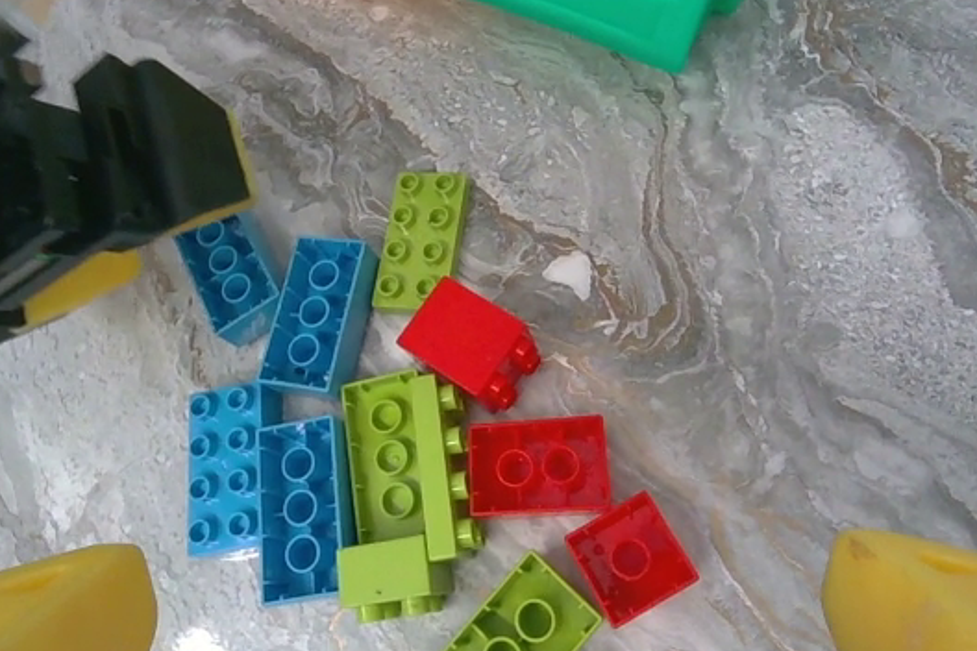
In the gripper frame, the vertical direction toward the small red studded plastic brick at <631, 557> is down.
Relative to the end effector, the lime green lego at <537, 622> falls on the right.
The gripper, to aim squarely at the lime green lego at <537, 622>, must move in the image down.
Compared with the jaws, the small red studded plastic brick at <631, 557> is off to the right.
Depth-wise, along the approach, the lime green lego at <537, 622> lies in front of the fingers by 3.9 in.
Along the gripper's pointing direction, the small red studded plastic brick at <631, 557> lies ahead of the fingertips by 4.2 in.
